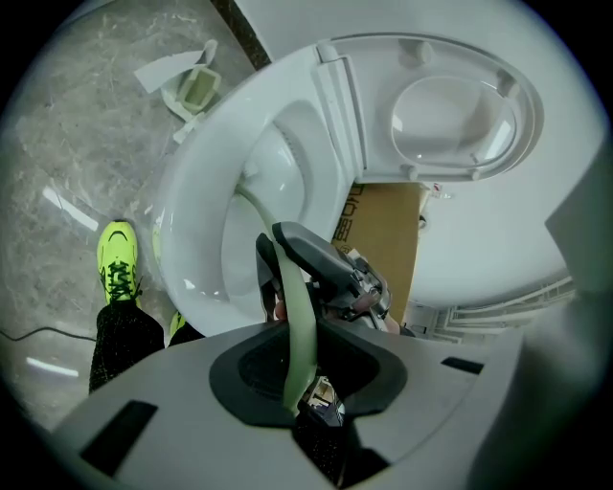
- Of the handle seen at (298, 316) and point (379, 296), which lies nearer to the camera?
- The handle seen at (298, 316), I think.
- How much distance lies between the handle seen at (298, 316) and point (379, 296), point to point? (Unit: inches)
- Best guess: 4.8 inches.
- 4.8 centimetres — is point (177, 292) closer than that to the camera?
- no
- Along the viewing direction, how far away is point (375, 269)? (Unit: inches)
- Maybe 14.7 inches.
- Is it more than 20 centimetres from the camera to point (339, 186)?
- yes
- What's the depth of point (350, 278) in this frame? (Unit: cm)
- Close to 14.4 centimetres.
